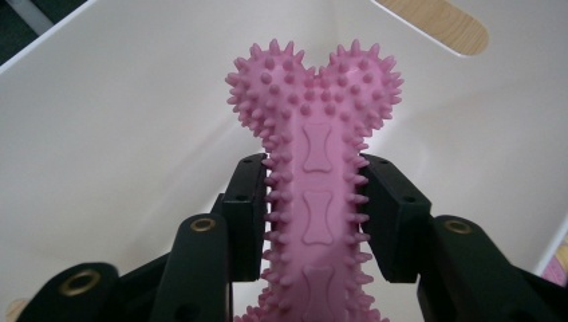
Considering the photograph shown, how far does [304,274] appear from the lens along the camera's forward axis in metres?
0.08

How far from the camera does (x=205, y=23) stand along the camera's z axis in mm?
168

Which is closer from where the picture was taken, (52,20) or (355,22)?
(355,22)

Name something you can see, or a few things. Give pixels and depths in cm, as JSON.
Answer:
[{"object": "pink spiked bone toy", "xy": [312, 126], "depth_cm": 8.9}]

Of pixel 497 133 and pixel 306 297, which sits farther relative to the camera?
pixel 497 133

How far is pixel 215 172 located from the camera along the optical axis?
24.1cm

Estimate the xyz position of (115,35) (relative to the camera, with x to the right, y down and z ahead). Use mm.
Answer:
(-78, -58, 133)

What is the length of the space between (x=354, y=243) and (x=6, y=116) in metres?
0.14

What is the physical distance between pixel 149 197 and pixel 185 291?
201 millimetres

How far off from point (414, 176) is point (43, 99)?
0.24 meters

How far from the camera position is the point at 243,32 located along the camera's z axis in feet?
0.64

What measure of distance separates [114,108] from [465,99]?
21.8 cm

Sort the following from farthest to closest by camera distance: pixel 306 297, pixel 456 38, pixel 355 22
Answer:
1. pixel 355 22
2. pixel 456 38
3. pixel 306 297

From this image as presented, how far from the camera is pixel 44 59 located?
0.12 m

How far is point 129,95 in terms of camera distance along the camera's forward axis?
16.0cm

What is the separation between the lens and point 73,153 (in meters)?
0.15

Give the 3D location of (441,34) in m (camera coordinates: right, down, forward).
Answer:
(0.094, -0.076, 0.173)

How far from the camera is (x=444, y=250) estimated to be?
61 millimetres
